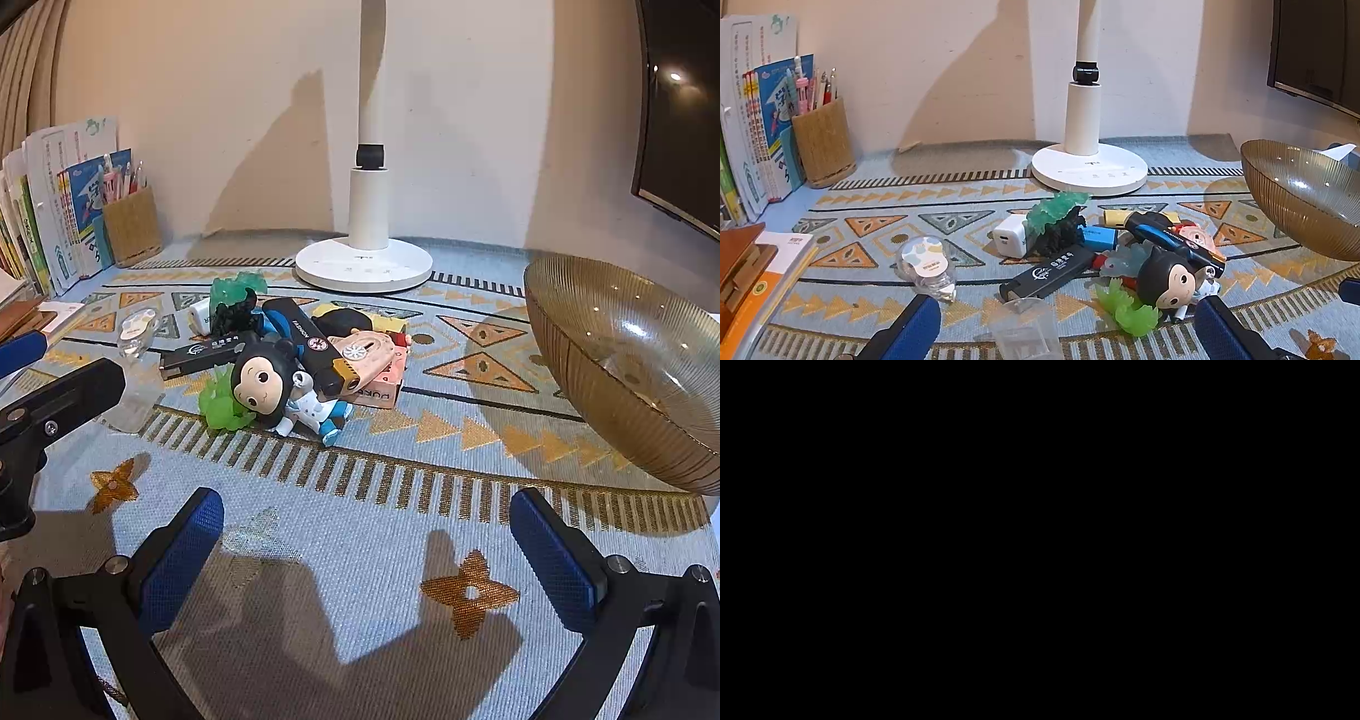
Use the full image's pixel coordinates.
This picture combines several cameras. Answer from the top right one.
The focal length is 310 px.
Operator: Distance from the pencil holder seen at (824,146) to the white desk lamp seen at (1091,161)? In cm, please. Return JSON.
Robot: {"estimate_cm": 39.9}
Operator: Roughly how far is the black stick seen at (1049,276) from the white charger seen at (1012,236) in the actual scene? In cm, please. Return JSON.
Robot: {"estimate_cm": 4.5}
Operator: How far does the white desk lamp seen at (1091,161) lie from the point of view of this shot? In cm, please. Return JSON.
Robot: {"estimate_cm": 40.8}
Operator: How far does the white charger seen at (1012,236) lie from the point of view of this shot? In cm, please. Return JSON.
Robot: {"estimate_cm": 24.2}
Operator: Does the black stick seen at (1049,276) stretch wider than 4 centimeters? Return JSON.
Robot: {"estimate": false}
